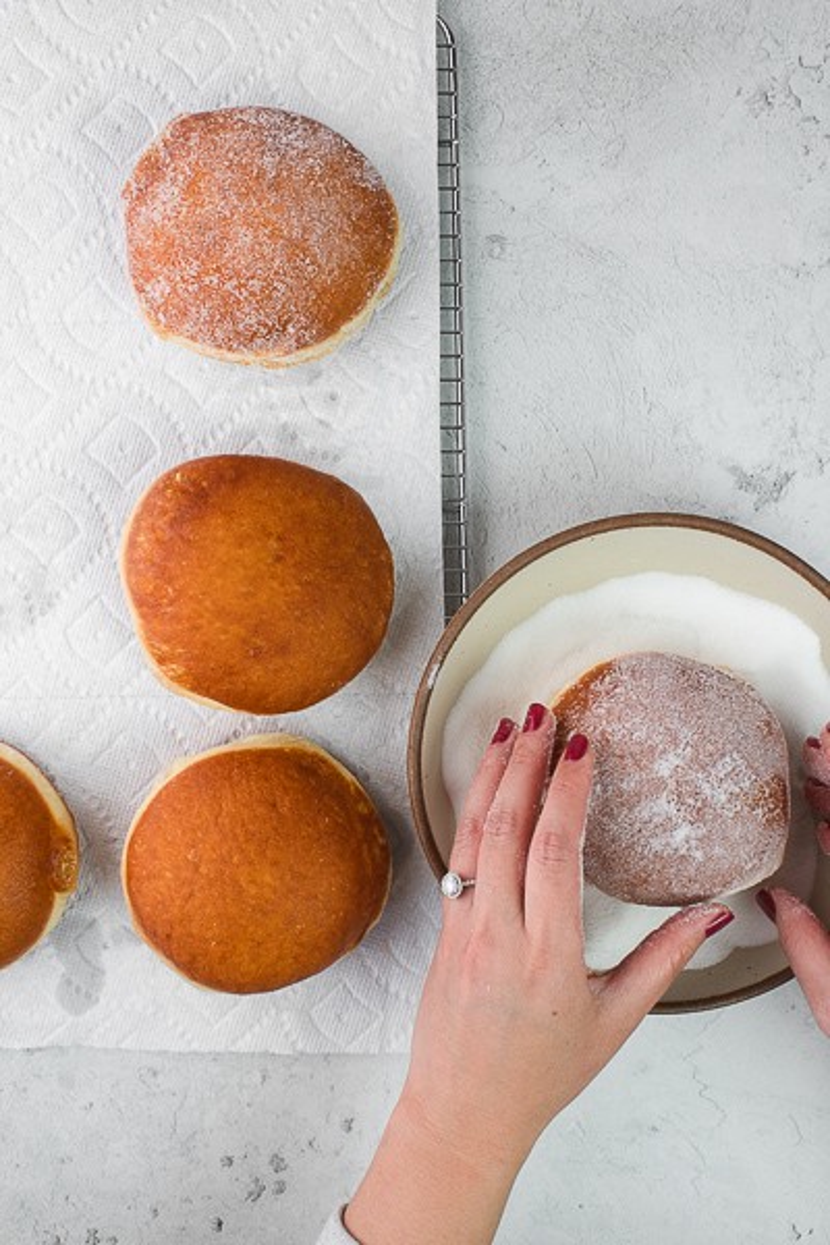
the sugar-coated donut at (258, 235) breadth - 92 mm
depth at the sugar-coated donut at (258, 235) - 636 mm
